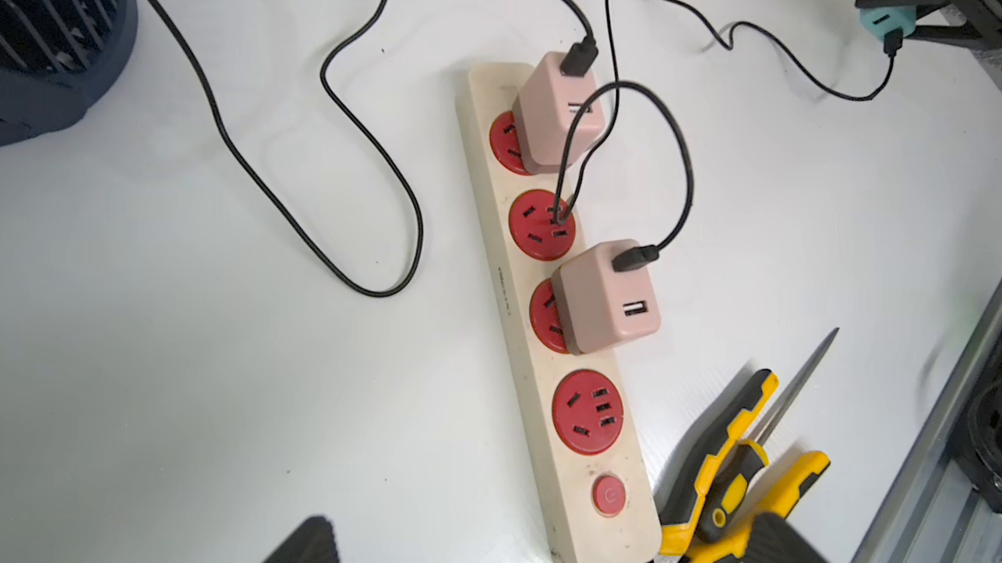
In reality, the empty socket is 0.035 m wide.
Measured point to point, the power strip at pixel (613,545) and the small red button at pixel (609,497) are 0.018 m apart.
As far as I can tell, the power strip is 0.230 m from the camera.
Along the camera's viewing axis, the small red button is 0.234 m out.
